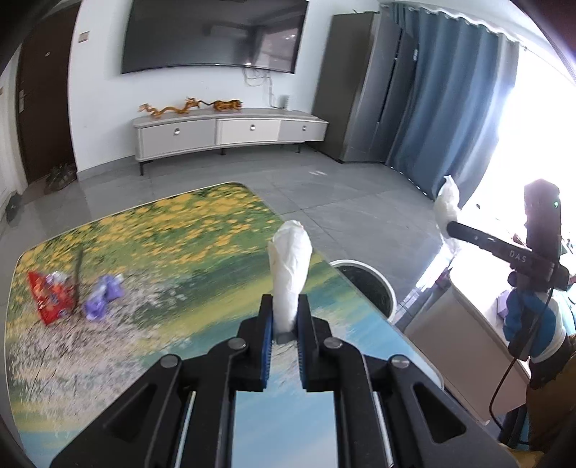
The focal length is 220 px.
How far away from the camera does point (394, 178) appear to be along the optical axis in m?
2.24

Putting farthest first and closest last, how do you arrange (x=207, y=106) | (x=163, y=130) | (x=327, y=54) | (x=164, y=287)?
(x=327, y=54) > (x=207, y=106) > (x=163, y=130) > (x=164, y=287)

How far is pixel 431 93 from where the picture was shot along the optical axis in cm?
160.0

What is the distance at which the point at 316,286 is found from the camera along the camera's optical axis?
0.31m

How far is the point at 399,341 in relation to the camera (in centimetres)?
25.9

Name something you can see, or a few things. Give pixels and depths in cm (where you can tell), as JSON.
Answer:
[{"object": "table", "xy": [162, 252], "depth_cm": 31.4}, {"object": "purple wrapper", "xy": [103, 297], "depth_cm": 21.2}, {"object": "red snack bag", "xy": [49, 297]}, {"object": "dark stick", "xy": [77, 274]}, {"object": "white TV cabinet", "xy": [230, 133], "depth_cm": 161.0}, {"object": "crumpled white tissue", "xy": [290, 266], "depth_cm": 11.9}]

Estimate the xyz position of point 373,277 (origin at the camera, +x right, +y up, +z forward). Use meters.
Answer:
(0.277, -0.106, 0.646)

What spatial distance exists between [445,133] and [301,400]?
8.502 ft

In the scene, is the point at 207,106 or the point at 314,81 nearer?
the point at 207,106

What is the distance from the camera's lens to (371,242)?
122.0 centimetres

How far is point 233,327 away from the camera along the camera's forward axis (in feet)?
0.81

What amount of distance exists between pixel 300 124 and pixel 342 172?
61.7 centimetres

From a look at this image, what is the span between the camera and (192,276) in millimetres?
292

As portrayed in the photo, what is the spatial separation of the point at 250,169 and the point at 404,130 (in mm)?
1937

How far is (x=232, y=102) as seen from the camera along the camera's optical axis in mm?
1567

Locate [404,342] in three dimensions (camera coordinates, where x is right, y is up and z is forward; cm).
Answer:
(16.9, -14.1, 25.8)

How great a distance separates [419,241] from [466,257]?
2.896 ft

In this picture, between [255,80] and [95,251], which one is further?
[255,80]
